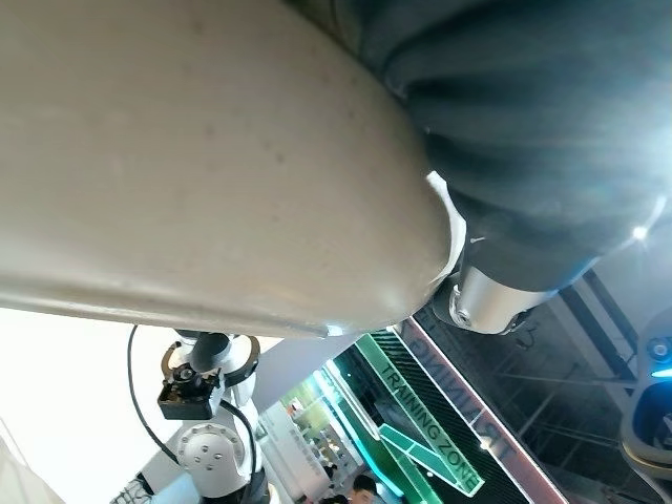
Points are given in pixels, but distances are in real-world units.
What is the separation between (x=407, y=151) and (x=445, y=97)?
0.056 feet

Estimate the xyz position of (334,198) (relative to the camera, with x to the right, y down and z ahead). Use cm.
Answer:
(-0.2, -1.6, 7.1)

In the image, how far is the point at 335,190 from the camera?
0.070 meters

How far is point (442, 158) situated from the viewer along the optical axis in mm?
80

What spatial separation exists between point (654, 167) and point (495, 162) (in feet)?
0.094

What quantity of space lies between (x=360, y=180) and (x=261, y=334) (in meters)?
0.056

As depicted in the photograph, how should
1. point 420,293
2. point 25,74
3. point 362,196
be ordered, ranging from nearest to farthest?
point 25,74
point 362,196
point 420,293

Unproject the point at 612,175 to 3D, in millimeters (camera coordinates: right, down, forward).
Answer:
(55, -19, 67)

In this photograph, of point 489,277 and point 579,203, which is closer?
point 579,203

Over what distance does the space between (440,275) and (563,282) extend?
0.121 ft

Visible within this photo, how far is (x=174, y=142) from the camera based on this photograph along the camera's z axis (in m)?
0.058

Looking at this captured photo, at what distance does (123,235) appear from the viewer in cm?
5.8

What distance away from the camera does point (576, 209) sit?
0.250 feet

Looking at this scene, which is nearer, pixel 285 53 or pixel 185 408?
pixel 285 53

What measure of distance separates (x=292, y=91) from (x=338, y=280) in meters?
0.045

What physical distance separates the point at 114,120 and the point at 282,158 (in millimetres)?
27

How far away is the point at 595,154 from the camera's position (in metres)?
0.063

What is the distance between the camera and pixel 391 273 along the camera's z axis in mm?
93

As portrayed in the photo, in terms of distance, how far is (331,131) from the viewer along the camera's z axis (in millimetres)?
67

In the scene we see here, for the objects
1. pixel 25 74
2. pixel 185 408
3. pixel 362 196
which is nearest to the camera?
pixel 25 74

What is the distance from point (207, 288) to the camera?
0.073m

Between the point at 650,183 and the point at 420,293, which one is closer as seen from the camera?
the point at 650,183

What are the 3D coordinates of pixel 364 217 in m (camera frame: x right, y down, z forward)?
(0.005, -0.013, 0.078)
